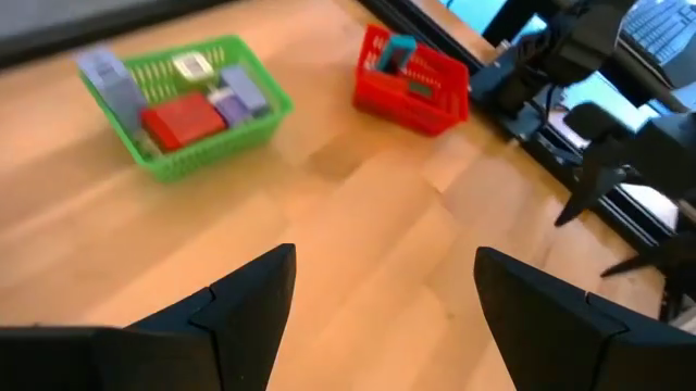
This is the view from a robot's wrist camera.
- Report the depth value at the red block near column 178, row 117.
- Looks like 30.4 centimeters.
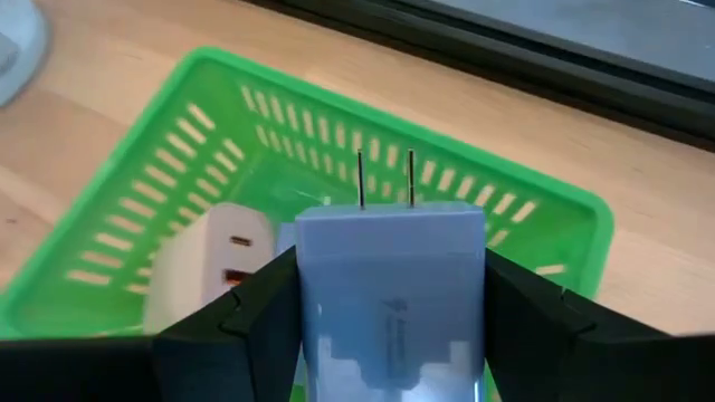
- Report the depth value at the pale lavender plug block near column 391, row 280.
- Looks like 8.3 centimeters.
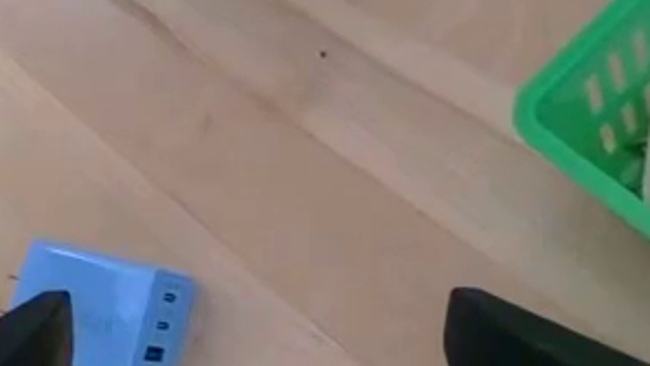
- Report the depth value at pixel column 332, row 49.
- Looks like 25.2 centimeters.
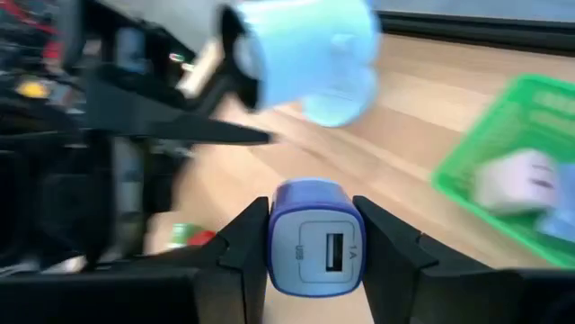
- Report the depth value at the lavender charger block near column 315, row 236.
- Looks like 8.2 centimeters.
